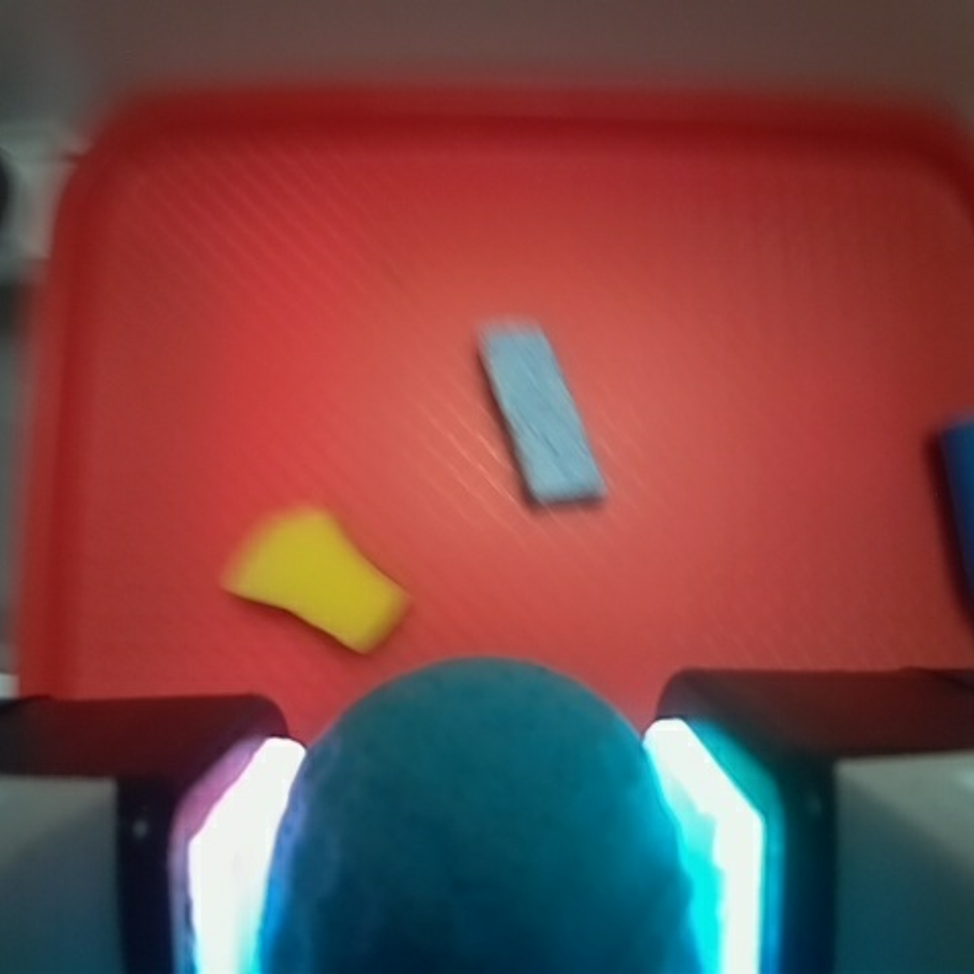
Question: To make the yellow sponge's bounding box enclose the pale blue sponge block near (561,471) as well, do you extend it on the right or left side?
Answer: right

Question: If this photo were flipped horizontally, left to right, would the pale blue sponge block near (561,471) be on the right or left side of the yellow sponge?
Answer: left

